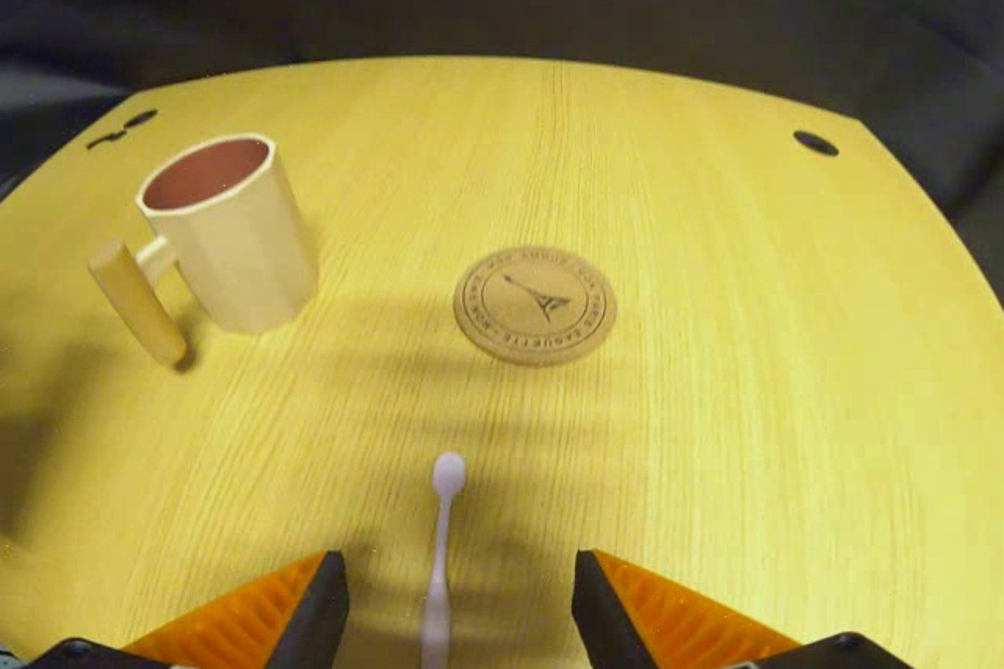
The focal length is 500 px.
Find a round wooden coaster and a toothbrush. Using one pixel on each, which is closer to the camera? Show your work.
Round wooden coaster: pixel (533, 303), depth: about 27.1 cm
Toothbrush: pixel (448, 470), depth: about 21.3 cm
Comparison: 21.3 < 27.1
Closer to the camera: toothbrush
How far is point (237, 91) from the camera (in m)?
0.538
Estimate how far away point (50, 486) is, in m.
0.220
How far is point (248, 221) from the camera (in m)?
0.214
